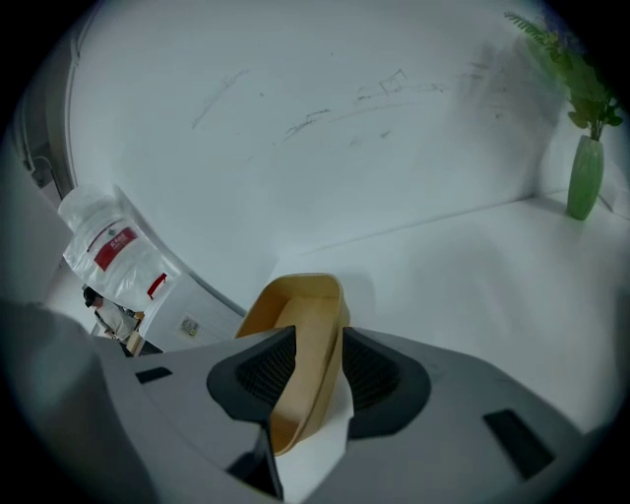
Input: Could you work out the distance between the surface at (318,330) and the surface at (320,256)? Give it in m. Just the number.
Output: 0.143
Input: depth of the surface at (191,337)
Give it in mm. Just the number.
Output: 411
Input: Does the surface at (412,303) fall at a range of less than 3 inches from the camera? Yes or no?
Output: no
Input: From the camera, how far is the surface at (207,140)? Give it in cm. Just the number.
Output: 17.5
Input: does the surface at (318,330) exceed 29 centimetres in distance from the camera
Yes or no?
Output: no
